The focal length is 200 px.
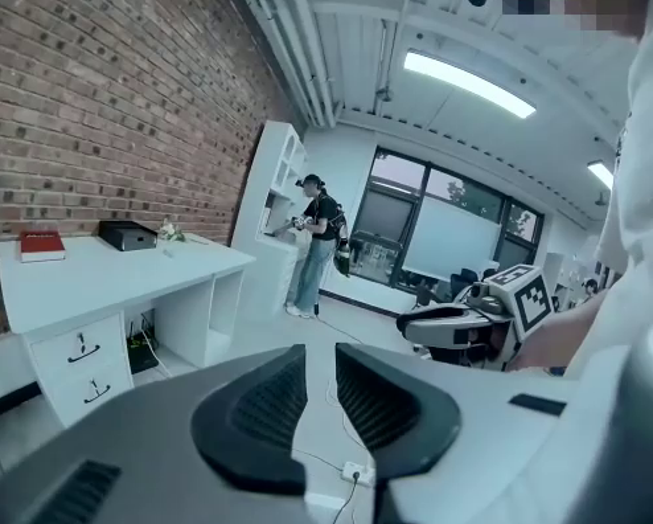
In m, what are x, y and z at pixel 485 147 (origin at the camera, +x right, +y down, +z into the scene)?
(2.410, -1.642, 2.247)

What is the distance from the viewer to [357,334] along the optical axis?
89.20 inches

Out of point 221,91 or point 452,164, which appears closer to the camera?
point 221,91

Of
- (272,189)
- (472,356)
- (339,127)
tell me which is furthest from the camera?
(339,127)

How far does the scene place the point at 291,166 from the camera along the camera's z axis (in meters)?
2.00

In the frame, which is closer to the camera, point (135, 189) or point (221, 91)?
point (135, 189)

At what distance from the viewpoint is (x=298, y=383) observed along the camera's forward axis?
0.329 feet

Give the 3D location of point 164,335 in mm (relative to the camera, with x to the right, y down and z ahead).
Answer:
(-1070, 517, 1075)

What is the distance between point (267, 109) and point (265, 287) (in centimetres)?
179.6

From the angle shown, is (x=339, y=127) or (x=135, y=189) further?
(x=339, y=127)

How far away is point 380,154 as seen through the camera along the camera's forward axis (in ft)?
9.65

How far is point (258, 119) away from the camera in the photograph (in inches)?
61.39

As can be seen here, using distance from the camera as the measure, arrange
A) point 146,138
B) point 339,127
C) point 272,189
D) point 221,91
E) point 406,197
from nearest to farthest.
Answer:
point 146,138, point 221,91, point 272,189, point 339,127, point 406,197

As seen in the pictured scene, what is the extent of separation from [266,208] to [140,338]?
146.6 cm

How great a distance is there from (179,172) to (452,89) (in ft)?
8.79

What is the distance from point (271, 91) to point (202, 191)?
4.139 ft

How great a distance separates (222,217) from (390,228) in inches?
97.82

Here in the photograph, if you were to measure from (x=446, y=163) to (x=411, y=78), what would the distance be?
159.9 centimetres

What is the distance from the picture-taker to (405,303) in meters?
3.14

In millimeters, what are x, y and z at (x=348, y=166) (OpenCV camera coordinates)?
(338, -1430, 2767)

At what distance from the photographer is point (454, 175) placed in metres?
2.88

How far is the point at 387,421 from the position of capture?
0.223 feet

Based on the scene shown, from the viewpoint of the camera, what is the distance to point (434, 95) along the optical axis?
170.2 cm
